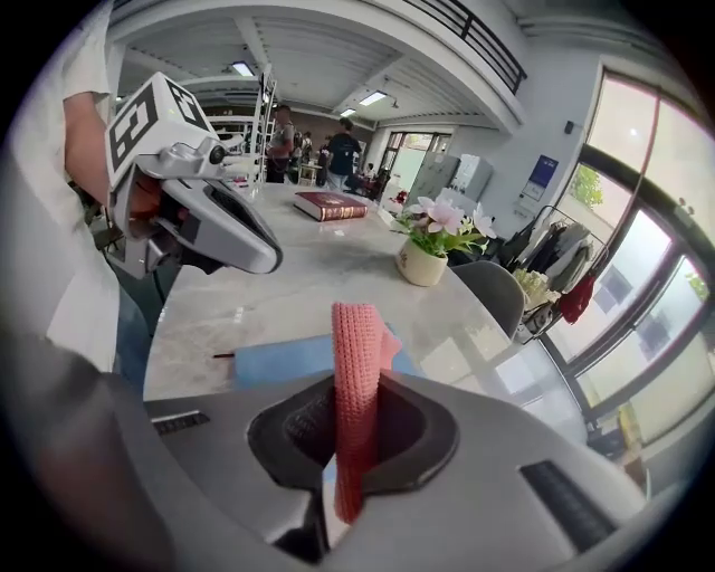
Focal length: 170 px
The range from the camera to the cloth seen at (359, 369) is 72 mm.
Measured from the camera, the farther of the notebook seen at (280, 360) and pixel (314, 235) is pixel (314, 235).
The notebook seen at (280, 360) lies at a distance from the cloth seen at (359, 369) of about 139 mm.
The camera sees pixel (502, 223) at a depth of 2101 mm.
Pixel (270, 329) is at a depth of 201 mm.
Pixel (413, 261) is at a depth of 363 mm.
